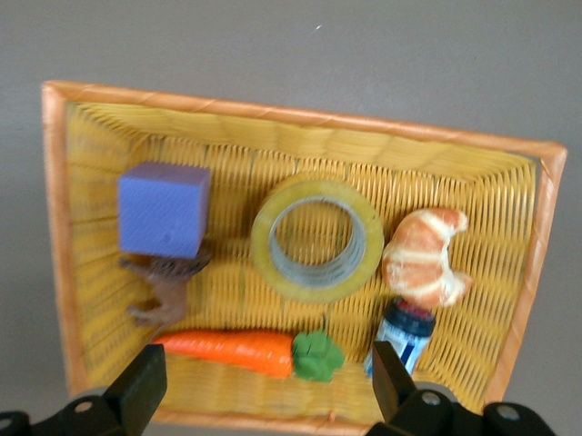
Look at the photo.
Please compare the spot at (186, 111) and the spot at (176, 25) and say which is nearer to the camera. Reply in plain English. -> Looking at the spot at (186, 111) and the spot at (176, 25), the camera sits closer to the spot at (186, 111).
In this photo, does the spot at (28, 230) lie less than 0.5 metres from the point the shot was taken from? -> yes
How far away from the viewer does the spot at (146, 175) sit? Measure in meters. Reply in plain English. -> The camera depth at the spot at (146, 175) is 0.268 metres.
